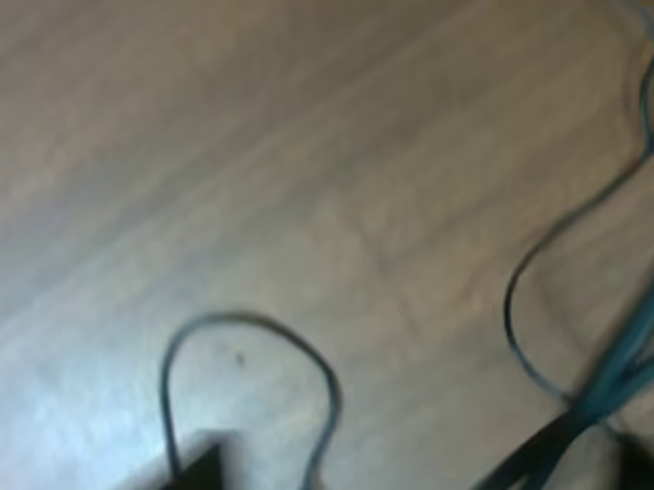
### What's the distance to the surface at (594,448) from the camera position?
0.335 metres

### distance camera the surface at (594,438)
0.335 metres

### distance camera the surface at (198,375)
0.404 metres

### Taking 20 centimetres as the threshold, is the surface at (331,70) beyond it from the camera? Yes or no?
yes

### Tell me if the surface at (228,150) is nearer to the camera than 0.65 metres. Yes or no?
yes

